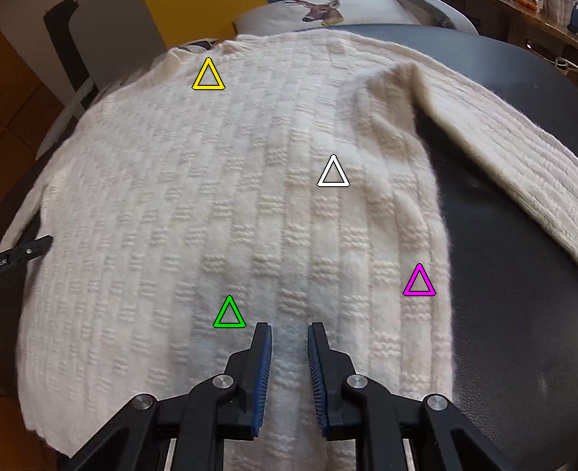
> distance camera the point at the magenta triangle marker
Approximately 12.1 cm.
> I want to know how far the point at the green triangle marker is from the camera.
About 13.7 cm from the camera.
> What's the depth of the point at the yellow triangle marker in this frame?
Around 27.7 cm.
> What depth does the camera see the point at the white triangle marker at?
Somewhere near 16.1 cm.
